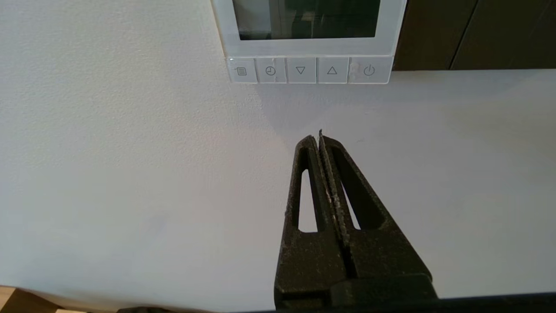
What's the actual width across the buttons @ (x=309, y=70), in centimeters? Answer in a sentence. The width of the buttons @ (x=309, y=70) is 1.5 centimeters.
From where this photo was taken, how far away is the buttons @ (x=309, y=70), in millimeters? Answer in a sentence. The z-distance from the camera to the buttons @ (x=309, y=70) is 144 millimeters.
